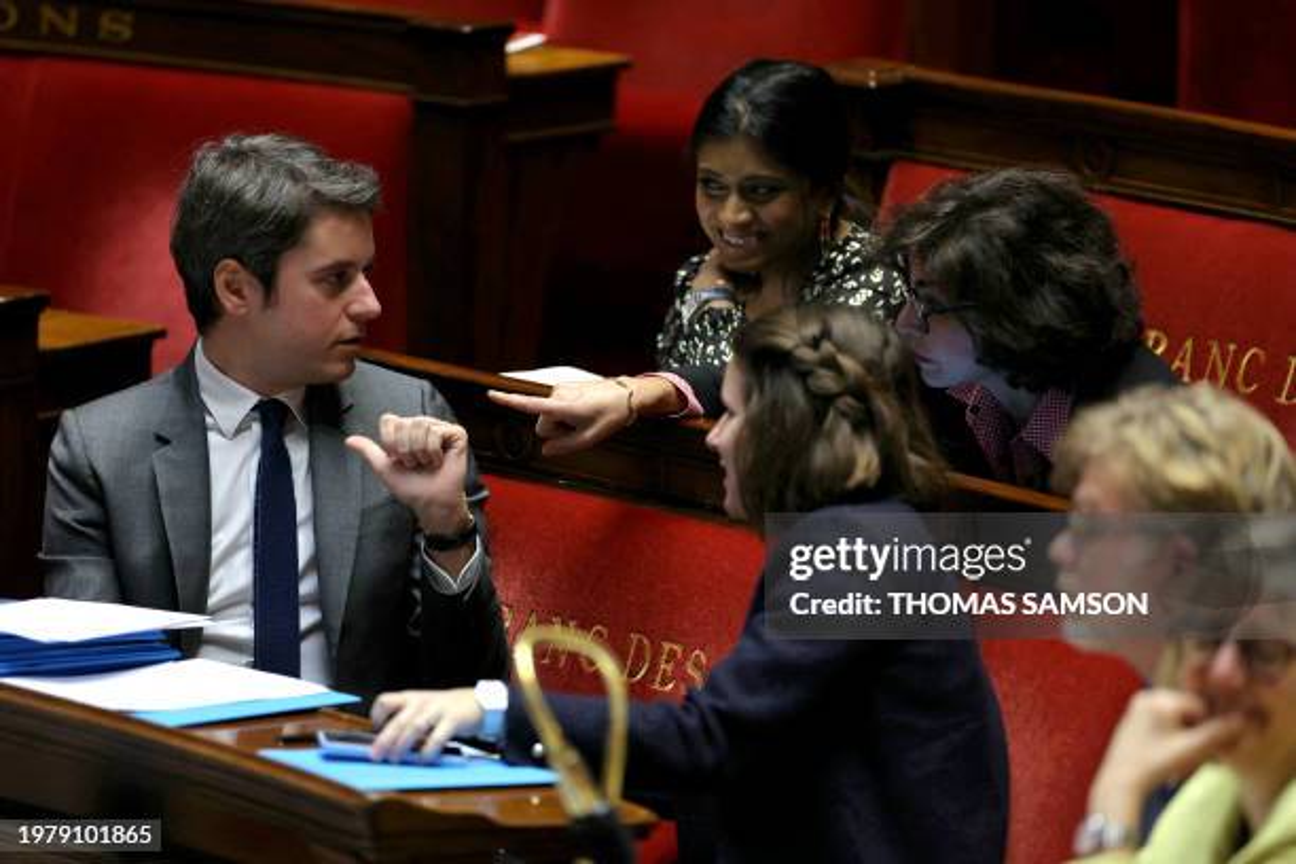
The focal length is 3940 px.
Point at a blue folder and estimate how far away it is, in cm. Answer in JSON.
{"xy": [414, 771], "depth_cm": 364.0}
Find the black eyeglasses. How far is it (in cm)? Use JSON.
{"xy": [922, 303], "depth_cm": 438.7}
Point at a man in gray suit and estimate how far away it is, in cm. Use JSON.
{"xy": [329, 428], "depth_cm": 435.5}
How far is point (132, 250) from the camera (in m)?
5.771
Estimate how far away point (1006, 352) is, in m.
4.306
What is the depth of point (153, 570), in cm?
427.3
